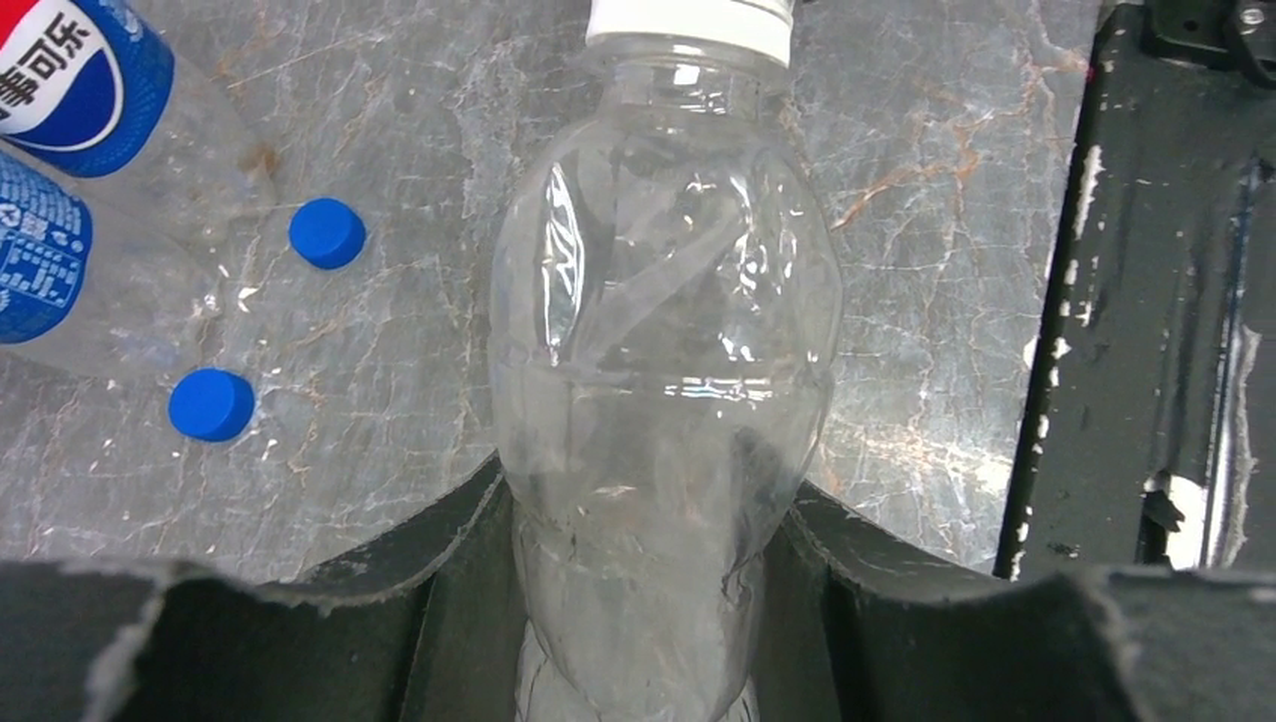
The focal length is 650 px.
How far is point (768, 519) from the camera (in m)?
0.098
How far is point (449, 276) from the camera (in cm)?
28.5
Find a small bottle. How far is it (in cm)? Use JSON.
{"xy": [113, 109], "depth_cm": 22.4}
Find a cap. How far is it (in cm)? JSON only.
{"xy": [209, 402], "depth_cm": 26.6}
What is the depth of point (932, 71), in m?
0.293
